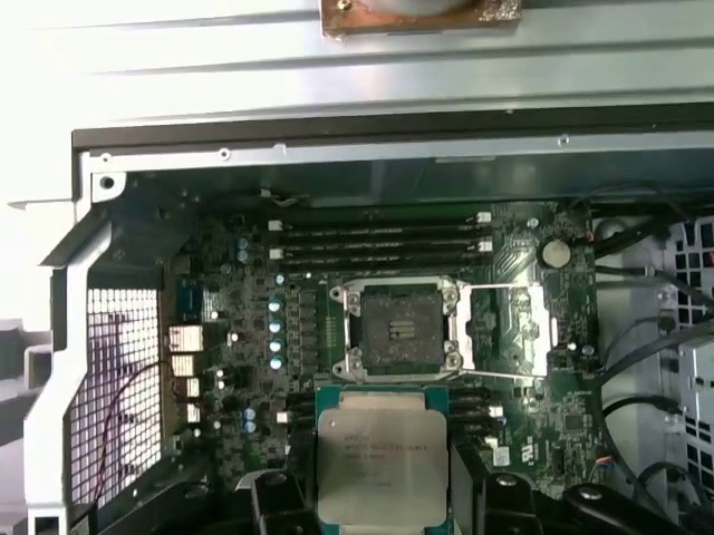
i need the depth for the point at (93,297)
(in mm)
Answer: 222mm
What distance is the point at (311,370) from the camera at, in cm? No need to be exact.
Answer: 32cm
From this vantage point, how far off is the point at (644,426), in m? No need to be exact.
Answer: 0.33m
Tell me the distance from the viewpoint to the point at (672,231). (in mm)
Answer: 333mm
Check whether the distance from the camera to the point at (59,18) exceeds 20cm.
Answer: yep
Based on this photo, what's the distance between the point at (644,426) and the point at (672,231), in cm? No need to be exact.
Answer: 15cm
